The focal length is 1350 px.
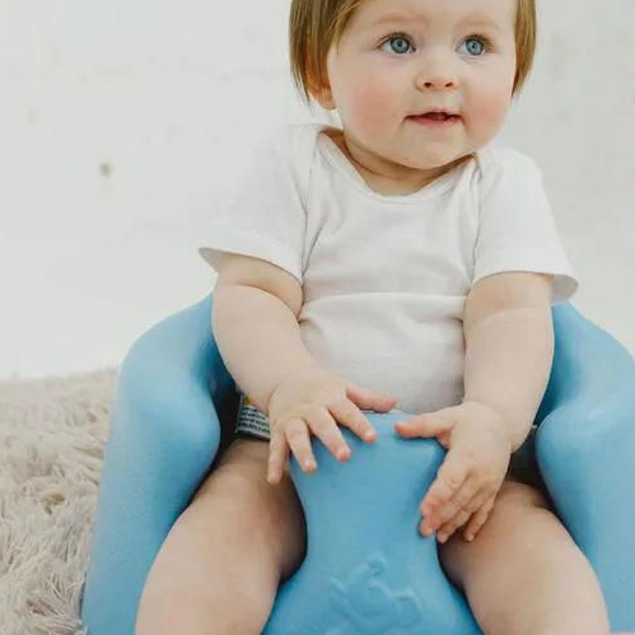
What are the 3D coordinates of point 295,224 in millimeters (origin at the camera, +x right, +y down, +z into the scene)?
(-18, -77, 1121)

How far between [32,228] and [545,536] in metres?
1.49

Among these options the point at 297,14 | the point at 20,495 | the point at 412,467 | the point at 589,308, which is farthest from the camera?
the point at 589,308

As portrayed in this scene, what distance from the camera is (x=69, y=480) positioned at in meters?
1.40

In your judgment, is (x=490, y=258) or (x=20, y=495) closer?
(x=490, y=258)

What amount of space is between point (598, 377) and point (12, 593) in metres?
0.52

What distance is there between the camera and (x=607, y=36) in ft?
7.46

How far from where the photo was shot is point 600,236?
228 centimetres

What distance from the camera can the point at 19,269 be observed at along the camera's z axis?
2191 millimetres

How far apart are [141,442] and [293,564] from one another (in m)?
0.15

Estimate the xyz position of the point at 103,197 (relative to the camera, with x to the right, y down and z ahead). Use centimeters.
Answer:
(-36, -20, 229)

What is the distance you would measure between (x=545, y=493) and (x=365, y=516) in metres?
0.18

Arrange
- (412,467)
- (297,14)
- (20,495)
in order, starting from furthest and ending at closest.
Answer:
(20,495), (297,14), (412,467)

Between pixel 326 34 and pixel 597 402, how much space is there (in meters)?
0.37

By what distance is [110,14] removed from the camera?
227 centimetres

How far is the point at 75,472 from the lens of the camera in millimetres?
1423

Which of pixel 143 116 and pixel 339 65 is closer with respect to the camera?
pixel 339 65

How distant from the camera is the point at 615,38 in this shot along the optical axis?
227cm

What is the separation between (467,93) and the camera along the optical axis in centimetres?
106

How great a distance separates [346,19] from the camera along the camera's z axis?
1.09 meters

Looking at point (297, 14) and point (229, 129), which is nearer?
point (297, 14)

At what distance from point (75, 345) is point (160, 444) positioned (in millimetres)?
1044

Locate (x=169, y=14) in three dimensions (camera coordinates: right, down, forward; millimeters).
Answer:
(-247, -506, 2279)
